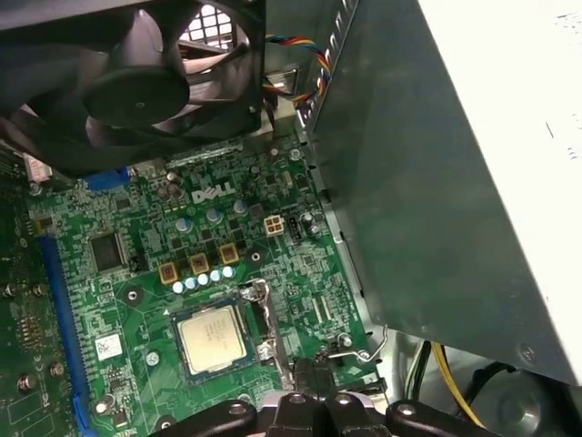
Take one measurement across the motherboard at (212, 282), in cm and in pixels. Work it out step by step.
Actual size ≈ 16.3 cm
Endpoints: (59, 321), (337, 251)
Size in the image = √((337 − 59)² + (321 − 251)²) = 287 px
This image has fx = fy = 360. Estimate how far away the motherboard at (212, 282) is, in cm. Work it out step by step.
Depth = focal length × actual size ÷ size in the image = 360 × 16.3 ÷ 287 = 20.4 cm
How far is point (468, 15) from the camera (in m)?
0.097
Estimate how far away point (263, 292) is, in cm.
21.6
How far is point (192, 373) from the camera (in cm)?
20.1
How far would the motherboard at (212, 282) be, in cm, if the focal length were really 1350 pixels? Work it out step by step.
Depth = focal length × actual size ÷ size in the image = 1350 × 16.3 ÷ 287 = 76.7 cm
